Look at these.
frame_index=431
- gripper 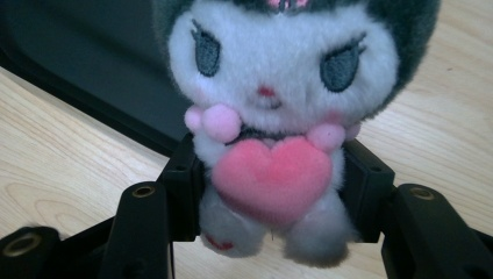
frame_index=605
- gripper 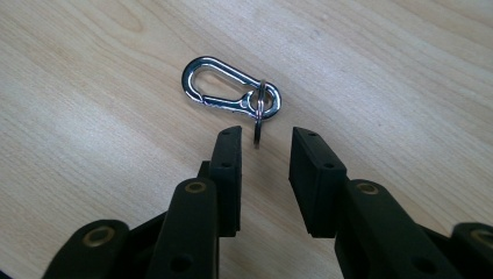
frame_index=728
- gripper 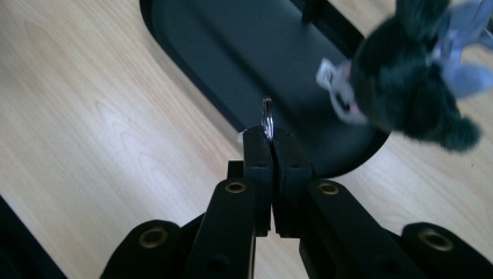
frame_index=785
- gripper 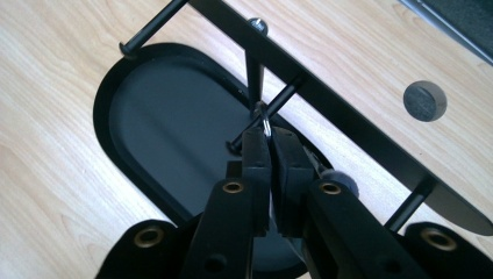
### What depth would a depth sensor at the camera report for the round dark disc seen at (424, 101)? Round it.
approx. 29 cm

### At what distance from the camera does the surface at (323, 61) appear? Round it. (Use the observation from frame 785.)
approx. 30 cm

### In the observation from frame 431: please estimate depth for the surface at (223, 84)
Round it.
approx. 7 cm

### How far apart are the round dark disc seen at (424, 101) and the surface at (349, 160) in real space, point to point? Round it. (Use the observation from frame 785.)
approx. 11 cm

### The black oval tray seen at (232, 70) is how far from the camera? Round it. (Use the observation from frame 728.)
approx. 27 cm

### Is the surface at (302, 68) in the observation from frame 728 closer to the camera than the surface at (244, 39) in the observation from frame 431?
no

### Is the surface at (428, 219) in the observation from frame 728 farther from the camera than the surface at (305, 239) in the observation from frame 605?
yes

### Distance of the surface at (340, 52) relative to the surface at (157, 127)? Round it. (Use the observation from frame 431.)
approx. 17 cm

